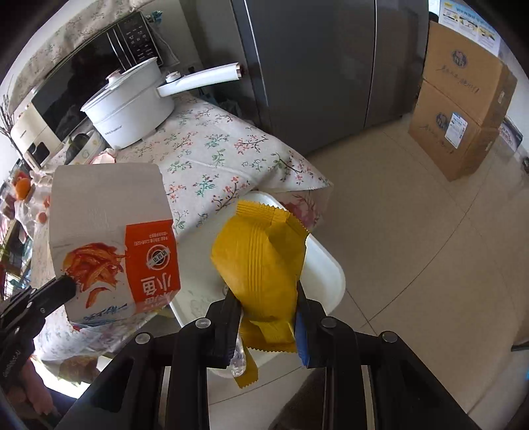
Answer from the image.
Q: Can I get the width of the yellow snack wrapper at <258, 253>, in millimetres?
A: approximately 39 millimeters
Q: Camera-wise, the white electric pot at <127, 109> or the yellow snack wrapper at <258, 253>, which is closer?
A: the yellow snack wrapper
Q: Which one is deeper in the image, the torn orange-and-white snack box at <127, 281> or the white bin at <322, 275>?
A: the white bin
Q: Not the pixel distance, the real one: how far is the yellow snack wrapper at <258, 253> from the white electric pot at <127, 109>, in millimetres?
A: approximately 473 millimeters
